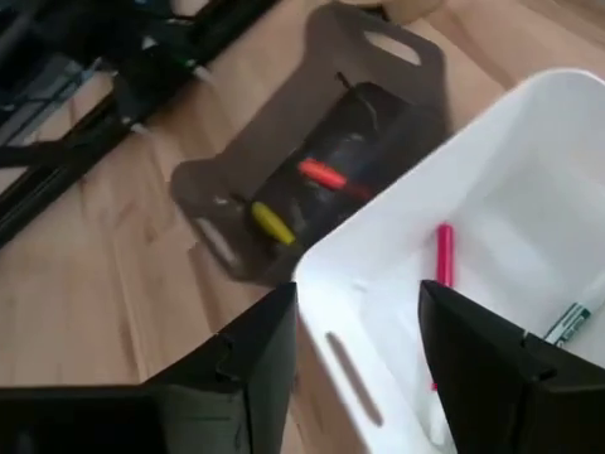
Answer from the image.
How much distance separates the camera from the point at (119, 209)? 488 mm.
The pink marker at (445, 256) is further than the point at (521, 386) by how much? 208 mm.
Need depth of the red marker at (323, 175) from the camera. 340 mm.
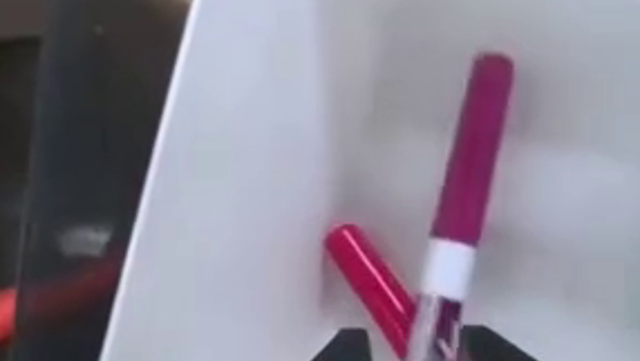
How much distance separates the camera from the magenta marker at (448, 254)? 169 mm.
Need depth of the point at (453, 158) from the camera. 178 mm.
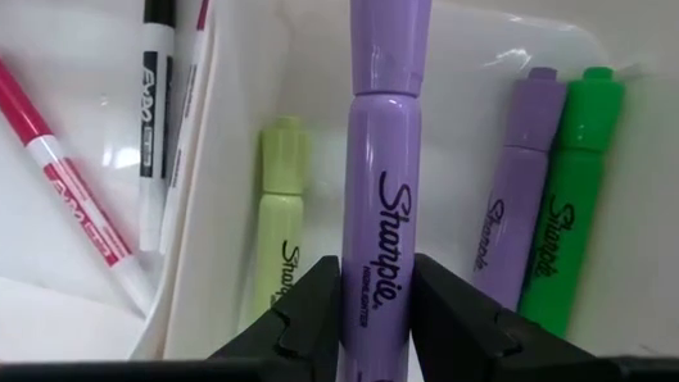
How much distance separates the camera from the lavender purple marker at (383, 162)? 89 mm.
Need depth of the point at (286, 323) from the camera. 69 mm.
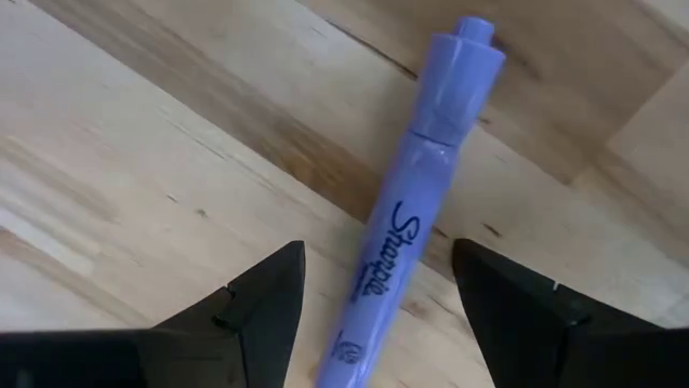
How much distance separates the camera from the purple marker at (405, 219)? 90 mm.
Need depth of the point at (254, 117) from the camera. 103 mm.
